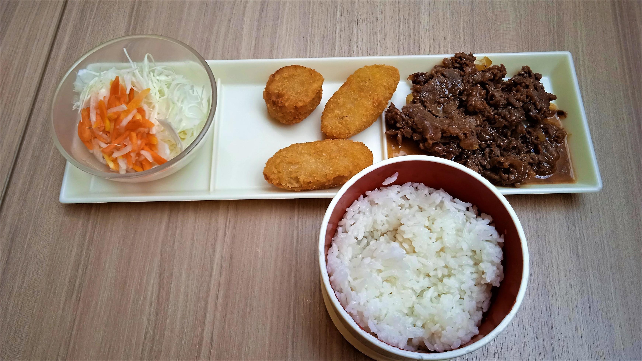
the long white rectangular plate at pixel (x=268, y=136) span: 371 millimetres
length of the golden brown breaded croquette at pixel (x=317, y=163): 73 millimetres
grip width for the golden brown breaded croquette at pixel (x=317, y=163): 31 millimetres
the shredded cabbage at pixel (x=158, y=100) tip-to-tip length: 96 millimetres
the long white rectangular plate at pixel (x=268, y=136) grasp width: 98 millimetres
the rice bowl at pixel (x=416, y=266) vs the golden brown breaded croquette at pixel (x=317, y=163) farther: the golden brown breaded croquette
